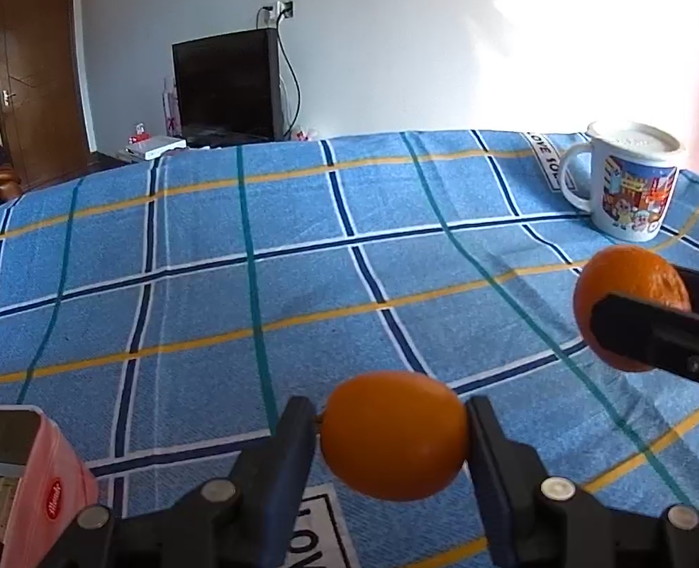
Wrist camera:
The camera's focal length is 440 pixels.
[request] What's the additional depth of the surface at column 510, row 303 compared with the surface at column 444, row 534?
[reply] about 5 inches
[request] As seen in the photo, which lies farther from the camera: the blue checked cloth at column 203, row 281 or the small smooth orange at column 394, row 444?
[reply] the blue checked cloth
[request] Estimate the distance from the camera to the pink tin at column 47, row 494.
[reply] about 5 inches
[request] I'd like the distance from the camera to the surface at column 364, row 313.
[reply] about 10 inches
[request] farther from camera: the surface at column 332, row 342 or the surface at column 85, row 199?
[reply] the surface at column 85, row 199
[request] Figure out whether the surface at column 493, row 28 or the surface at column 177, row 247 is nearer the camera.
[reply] the surface at column 177, row 247
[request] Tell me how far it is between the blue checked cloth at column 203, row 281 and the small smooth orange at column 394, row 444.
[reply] about 9 inches
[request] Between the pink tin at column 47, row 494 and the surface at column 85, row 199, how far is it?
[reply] about 11 inches
